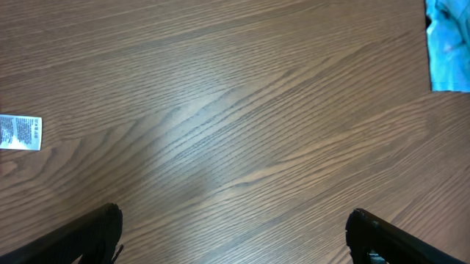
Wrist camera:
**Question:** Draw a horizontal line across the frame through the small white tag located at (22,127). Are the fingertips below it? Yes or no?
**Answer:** Yes.

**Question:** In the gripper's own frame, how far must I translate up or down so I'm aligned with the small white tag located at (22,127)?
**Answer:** Move 0.036 meters down.

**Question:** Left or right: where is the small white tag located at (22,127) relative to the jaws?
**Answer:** The small white tag located at (22,127)? left.

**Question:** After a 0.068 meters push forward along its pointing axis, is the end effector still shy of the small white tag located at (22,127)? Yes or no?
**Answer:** Yes

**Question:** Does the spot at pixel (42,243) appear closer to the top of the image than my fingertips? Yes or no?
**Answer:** No.

